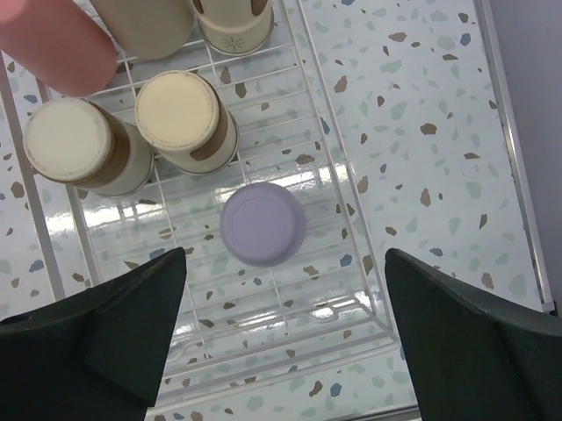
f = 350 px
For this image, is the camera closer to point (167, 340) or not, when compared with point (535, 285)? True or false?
true
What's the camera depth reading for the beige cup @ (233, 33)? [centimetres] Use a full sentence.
The z-distance from the camera to the beige cup @ (233, 33) is 31.3cm.
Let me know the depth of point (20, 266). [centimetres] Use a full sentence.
Point (20, 266) appears at a camera distance of 38.2cm.
